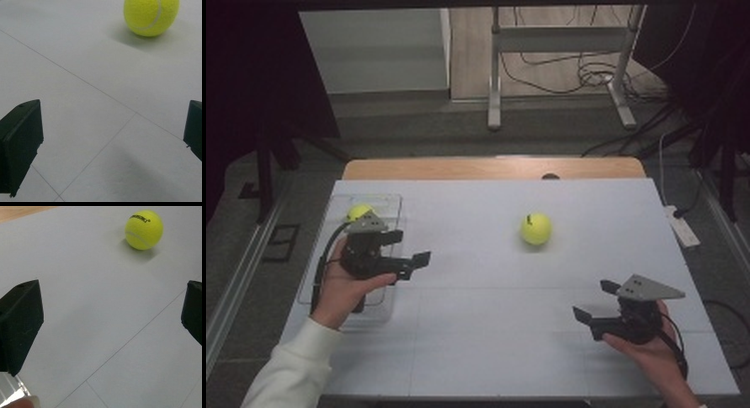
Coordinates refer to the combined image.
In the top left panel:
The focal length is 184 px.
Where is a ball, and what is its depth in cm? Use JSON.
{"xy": [151, 15], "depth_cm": 20.6}
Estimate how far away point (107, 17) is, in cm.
28.8
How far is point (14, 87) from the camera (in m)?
0.198
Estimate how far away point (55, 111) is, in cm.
17.4
